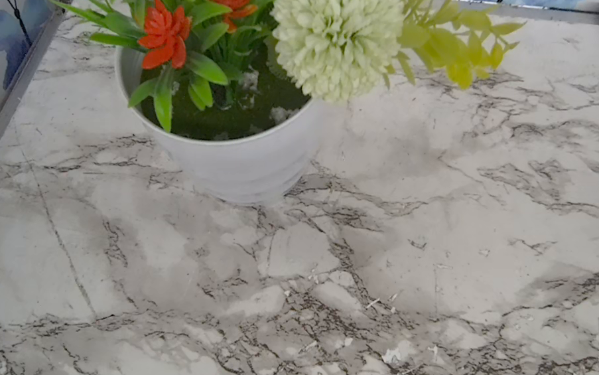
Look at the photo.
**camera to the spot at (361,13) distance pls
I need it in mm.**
Roughly 200mm.

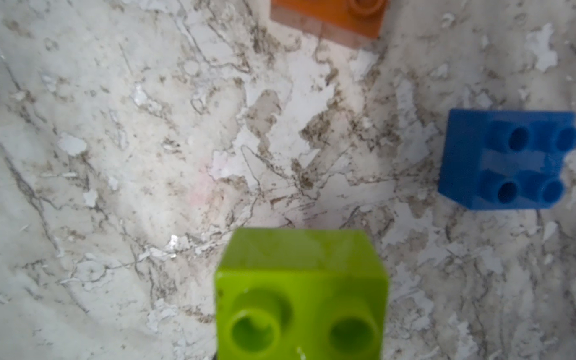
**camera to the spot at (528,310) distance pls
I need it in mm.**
Roughly 136mm.

